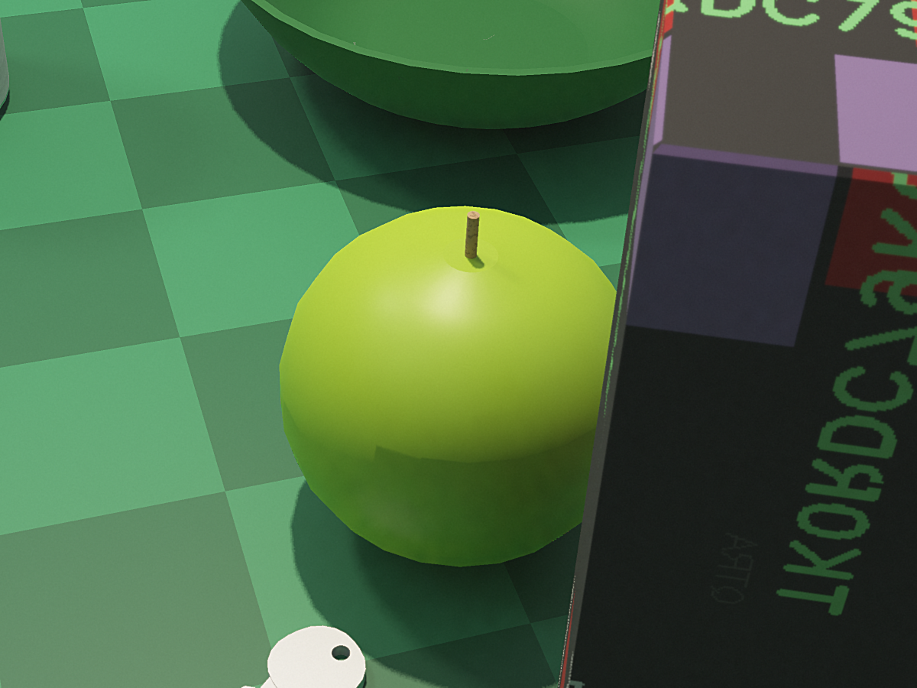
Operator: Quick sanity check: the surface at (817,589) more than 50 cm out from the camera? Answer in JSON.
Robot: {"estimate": false}
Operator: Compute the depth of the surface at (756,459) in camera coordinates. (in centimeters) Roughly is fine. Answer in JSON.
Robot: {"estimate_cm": 20}
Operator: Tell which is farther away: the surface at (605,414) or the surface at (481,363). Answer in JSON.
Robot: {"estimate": "surface at (481,363)"}
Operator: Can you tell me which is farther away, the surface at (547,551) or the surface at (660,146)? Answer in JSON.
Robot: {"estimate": "surface at (547,551)"}
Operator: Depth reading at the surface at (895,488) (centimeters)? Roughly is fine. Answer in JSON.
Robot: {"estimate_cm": 20}
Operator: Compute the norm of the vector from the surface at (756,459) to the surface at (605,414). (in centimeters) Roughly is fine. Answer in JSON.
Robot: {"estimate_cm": 4}
